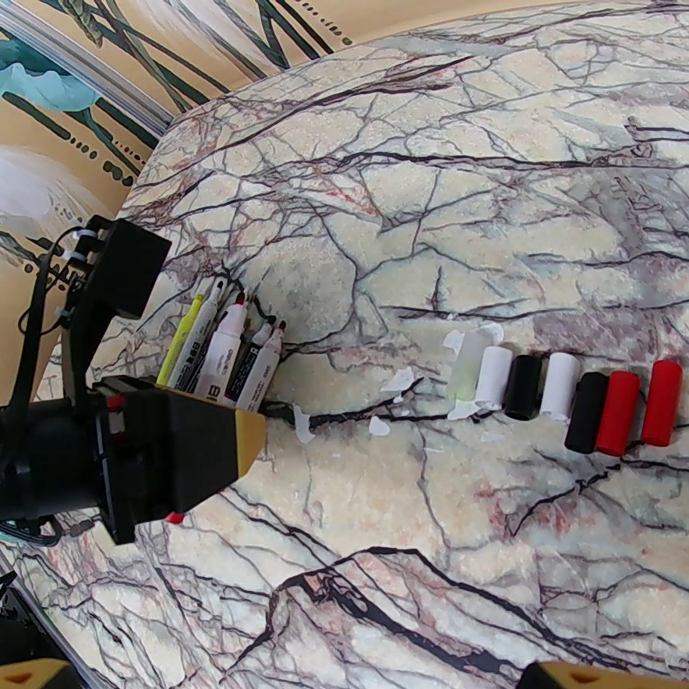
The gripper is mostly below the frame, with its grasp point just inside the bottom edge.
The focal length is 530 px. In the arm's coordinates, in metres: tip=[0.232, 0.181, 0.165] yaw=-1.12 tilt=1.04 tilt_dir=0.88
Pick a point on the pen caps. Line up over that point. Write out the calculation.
Pen caps: pixel (560, 387)
Going straight down, the gripper lands at: (519, 626)
Error right in the image ≈ 0.037 m
Error up in the image ≈ 0.109 m
Image right, in the arm's axes = (cos(yaw), sin(yaw)) = (cos(-1.12), sin(-1.12)) = (0.436, -0.900)
Image up, in the arm's axes = (-sin(yaw), cos(yaw)) = (0.900, 0.436)
Move = error right × image right + error up × image up = 0.037 × (0.436, -0.900) + 0.109 × (0.900, 0.436) = (0.114, 0.014) m
Target = tip + move = (0.232, 0.181) + (0.114, 0.014) = (0.346, 0.195) m
Length of the move = √(0.114² + 0.014²) = 0.115 m
Already lined up (within 0.02 m)? 0.115 ≥ 0.02, so no
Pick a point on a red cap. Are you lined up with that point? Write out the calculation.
Red cap: pixel (660, 401)
Going straight down, the gripper lands at: (519, 626)
Error right in the image ≈ 0.086 m
Error up in the image ≈ 0.087 m
Image right, in the arm's axes = (cos(yaw), sin(yaw)) = (cos(-1.12), sin(-1.12)) = (0.436, -0.900)
Image up, in the arm's axes = (-sin(yaw), cos(yaw)) = (0.900, 0.436)
Move = error right × image right + error up × image up = 0.086 × (0.436, -0.900) + 0.087 × (0.900, 0.436) = (0.116, -0.039) m
Target = tip + move = (0.232, 0.181) + (0.116, -0.039) = (0.348, 0.142) m
Length of the move = √(0.116² + (-0.039)²) = 0.122 m
Lined up (within 0.02 m)? 0.122 ≥ 0.02, so no
